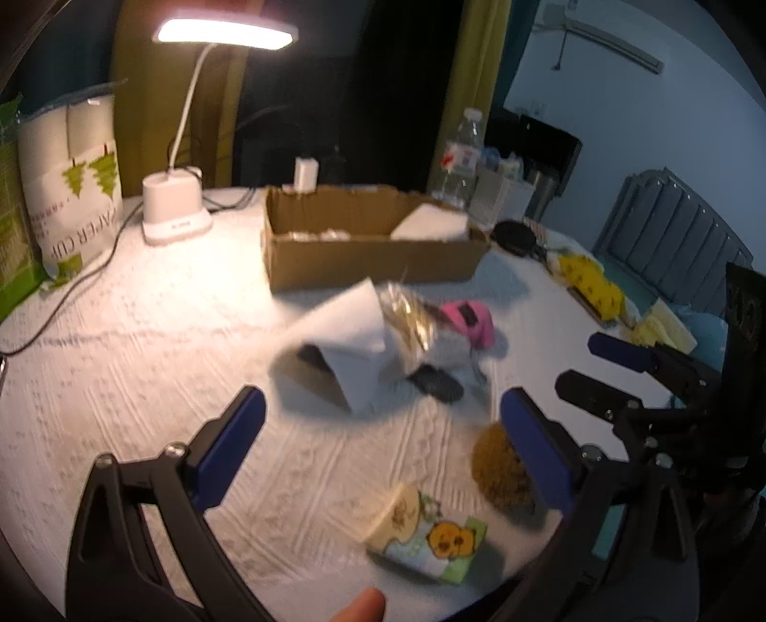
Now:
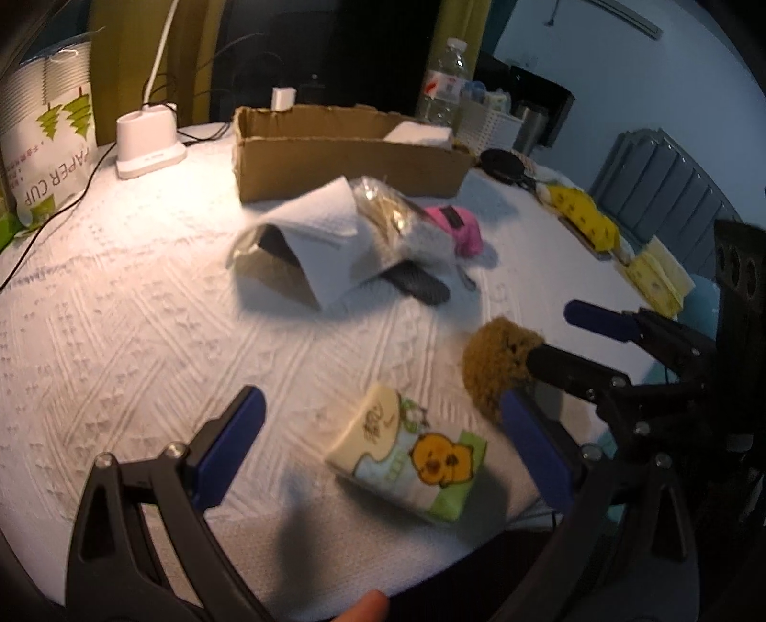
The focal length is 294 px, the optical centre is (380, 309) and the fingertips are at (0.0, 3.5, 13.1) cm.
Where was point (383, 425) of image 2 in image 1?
[407, 516]
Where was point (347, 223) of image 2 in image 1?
[376, 337]
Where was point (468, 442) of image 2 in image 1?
[472, 526]
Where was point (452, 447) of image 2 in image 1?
[459, 531]
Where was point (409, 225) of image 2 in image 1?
[431, 338]
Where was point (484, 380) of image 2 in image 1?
[488, 474]
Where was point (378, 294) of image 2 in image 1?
[401, 394]
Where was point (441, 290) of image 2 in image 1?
[456, 389]
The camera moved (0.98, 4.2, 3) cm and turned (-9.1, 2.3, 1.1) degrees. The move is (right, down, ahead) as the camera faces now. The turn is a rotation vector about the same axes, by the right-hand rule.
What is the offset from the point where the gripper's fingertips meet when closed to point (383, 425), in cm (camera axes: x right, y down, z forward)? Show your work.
Same point in image 1: (407, 516)
Lens distortion: too large to triangulate
Estimated depth ≈ 11.9 cm
Right of the camera ≈ 0.1 cm
Down from the camera ≈ 5.0 cm
From the fingertips = (right, down, depth) − fingertips = (0.1, 5.0, 11.9) − (0.0, 3.5, 13.1) = (0.1, 1.5, -1.2) cm
Would the fingertips close on that exact spot? maybe
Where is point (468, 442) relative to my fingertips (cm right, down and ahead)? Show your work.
Same point in image 1: (472, 526)
Lens distortion: too large to triangulate
Estimated depth ≈ 12.1 cm
Right of the camera ≈ 4.0 cm
Down from the camera ≈ 6.1 cm
From the fingertips = (right, down, depth) − fingertips = (4.0, 6.1, 12.1) − (0.0, 3.5, 13.1) = (4.0, 2.6, -1.0) cm
Would the fingertips close on that exact spot? no
